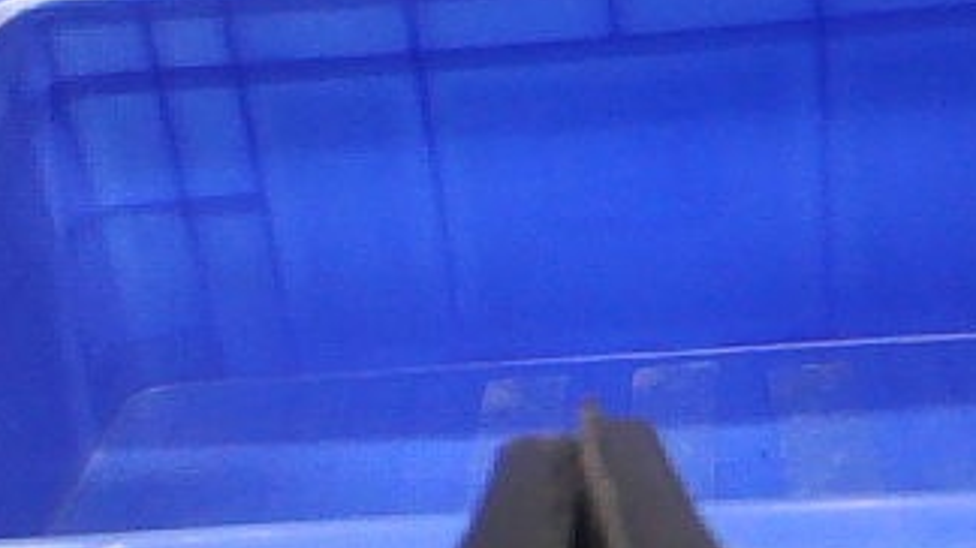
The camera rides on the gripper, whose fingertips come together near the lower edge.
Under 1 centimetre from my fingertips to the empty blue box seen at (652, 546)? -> No.
